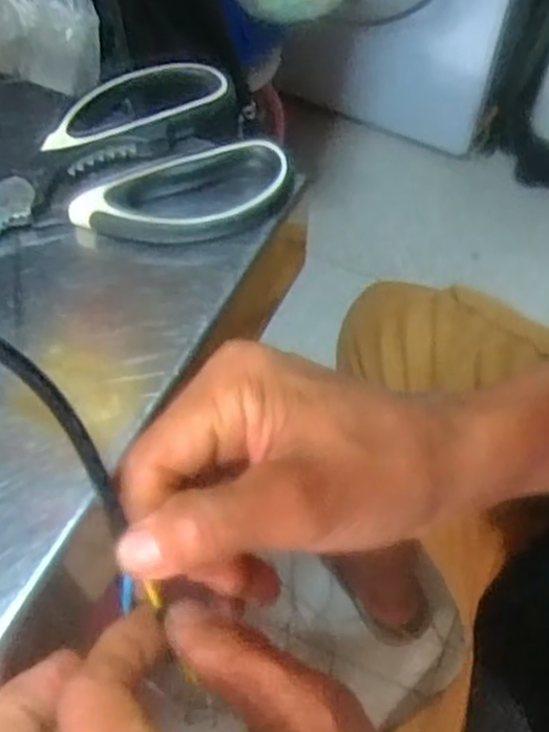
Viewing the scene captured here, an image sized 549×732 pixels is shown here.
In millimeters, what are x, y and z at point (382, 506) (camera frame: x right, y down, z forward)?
(33, 44, 224)

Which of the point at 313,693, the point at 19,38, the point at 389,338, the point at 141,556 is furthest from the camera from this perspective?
the point at 389,338

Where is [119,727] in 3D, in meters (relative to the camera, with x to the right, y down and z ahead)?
(-0.039, 0.092, 0.184)

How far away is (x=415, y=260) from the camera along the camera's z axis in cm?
128.7

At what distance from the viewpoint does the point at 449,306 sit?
56.6 cm

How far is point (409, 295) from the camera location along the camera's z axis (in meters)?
0.59

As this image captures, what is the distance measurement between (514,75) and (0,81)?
42.94 inches

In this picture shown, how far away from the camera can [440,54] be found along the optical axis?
1.24 metres

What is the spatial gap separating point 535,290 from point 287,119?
51.8 cm

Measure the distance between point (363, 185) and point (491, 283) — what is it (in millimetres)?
279

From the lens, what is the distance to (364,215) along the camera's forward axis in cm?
129.3

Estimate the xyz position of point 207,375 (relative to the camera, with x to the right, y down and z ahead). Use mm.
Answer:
(-21, 4, 240)

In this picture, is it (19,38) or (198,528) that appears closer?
(198,528)

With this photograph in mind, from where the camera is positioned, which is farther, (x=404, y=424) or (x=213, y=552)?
(x=404, y=424)

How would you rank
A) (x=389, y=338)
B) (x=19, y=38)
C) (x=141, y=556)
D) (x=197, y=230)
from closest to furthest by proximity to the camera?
1. (x=141, y=556)
2. (x=197, y=230)
3. (x=19, y=38)
4. (x=389, y=338)

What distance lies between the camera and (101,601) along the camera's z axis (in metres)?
0.26

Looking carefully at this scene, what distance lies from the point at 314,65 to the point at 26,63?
891 millimetres

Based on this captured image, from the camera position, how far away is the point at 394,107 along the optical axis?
4.305ft

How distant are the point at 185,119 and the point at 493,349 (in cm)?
29.3

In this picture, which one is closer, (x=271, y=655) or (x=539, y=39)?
(x=271, y=655)

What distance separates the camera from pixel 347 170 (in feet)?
4.31

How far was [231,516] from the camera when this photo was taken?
0.21 m

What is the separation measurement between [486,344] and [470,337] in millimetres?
14
